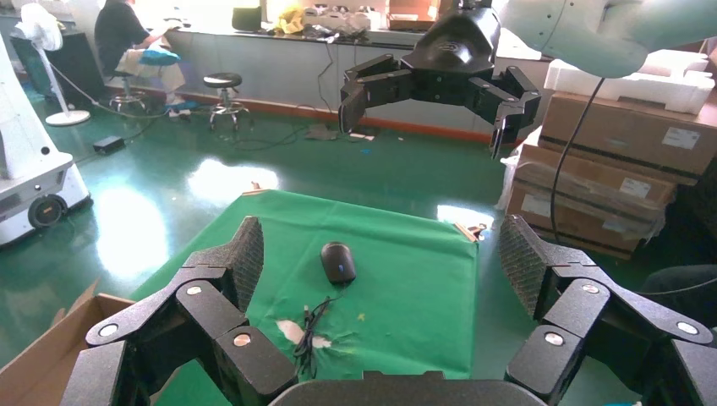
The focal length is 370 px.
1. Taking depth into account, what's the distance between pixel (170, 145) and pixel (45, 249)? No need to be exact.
1.3 m
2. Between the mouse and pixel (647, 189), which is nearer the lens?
the mouse
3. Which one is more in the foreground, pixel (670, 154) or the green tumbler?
no green tumbler visible
